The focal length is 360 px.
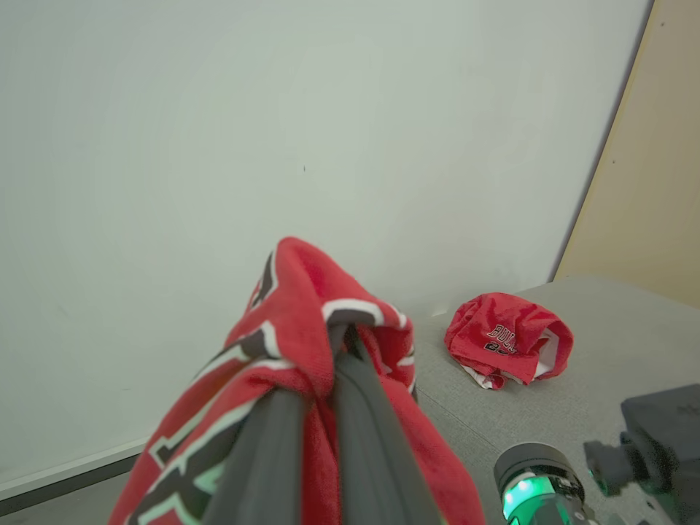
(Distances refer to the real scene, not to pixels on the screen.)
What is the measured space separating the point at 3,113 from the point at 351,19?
550mm

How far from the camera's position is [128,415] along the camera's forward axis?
23.40 inches

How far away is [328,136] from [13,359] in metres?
0.634

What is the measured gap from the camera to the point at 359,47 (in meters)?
0.664

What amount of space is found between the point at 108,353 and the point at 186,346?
13.2 cm

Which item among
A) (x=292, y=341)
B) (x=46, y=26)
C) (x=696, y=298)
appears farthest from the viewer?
(x=696, y=298)

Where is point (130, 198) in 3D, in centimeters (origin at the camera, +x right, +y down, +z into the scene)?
(-32.4, -9.5, 49.2)

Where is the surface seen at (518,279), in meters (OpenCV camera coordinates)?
(0.656, 0.070, 1.468)

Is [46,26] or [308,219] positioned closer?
[46,26]

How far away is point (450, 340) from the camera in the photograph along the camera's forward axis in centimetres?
59.5

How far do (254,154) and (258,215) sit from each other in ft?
0.354

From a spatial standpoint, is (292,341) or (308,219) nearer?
(292,341)

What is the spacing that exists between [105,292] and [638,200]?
5.499ft

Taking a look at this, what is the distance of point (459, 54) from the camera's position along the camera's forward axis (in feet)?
2.711

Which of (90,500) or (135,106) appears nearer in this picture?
(135,106)

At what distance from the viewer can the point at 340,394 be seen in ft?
0.239

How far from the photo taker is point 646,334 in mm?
728

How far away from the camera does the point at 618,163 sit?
4.583ft

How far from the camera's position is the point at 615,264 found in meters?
1.443

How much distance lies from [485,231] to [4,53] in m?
1.165

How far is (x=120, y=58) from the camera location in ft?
1.426

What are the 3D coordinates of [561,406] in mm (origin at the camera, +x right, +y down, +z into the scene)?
(290, 200, 507)

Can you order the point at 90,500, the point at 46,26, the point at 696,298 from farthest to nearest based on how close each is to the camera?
1. the point at 696,298
2. the point at 90,500
3. the point at 46,26
